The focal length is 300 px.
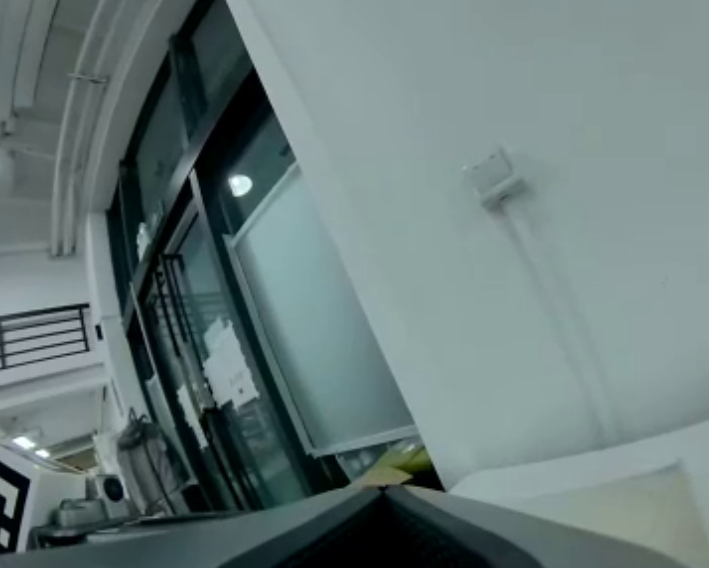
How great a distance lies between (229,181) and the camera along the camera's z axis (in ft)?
5.698

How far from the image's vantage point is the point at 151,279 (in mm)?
2444

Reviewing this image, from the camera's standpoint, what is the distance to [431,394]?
56.4cm

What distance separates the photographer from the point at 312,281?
1.288 m

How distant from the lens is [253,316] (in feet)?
5.000

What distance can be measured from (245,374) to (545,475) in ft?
5.004

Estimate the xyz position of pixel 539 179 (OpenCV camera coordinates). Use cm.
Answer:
(31.0, -19.1, 46.2)

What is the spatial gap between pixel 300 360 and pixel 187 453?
1.774m

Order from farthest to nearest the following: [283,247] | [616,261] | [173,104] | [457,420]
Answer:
[173,104] → [283,247] → [457,420] → [616,261]

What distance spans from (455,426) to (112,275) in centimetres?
435.7

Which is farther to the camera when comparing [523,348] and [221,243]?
[221,243]

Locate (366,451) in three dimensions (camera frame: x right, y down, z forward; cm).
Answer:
(4.2, 72.1, 116.5)

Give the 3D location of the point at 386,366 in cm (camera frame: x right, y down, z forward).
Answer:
(11.4, 29.9, 106.0)

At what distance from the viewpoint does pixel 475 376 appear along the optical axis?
0.525 meters

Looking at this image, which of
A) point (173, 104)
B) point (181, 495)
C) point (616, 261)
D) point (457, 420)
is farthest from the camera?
point (173, 104)

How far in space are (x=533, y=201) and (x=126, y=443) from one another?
124.62 inches

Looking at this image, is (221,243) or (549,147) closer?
(549,147)

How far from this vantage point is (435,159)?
0.582 metres

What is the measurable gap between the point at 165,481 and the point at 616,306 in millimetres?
3164

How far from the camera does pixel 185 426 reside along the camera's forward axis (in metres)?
2.261

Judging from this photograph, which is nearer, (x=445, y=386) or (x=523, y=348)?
(x=523, y=348)

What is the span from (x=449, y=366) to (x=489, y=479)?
0.231 metres

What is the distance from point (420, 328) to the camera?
599mm
